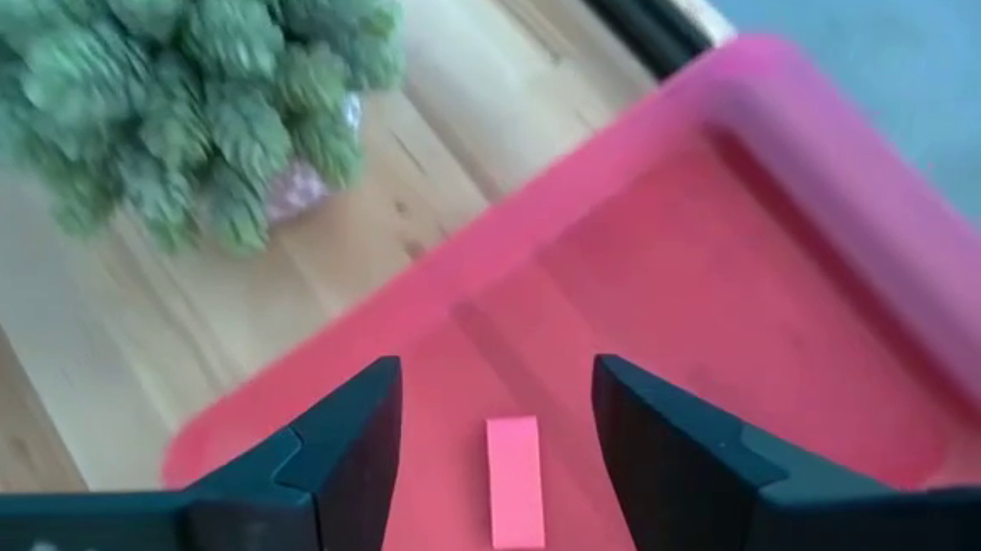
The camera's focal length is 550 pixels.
Q: Find the gripper-frame vertical offset from the pointing axis to the pink eraser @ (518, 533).
a. up by 116 millimeters
b. down by 116 millimeters
A: b
Q: How far across, left or right, is the pink bin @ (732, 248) from the jaws?
a. right by 114 millimeters
b. left by 114 millimeters
A: a
Q: what sideways move puts the gripper in line with the pink eraser? [millimetres]
A: right by 17 millimeters
Q: How far is the pink bin in front of your fingers, counting only the gripper's forward direction?
a. 62 millimeters
b. 136 millimeters
A: b
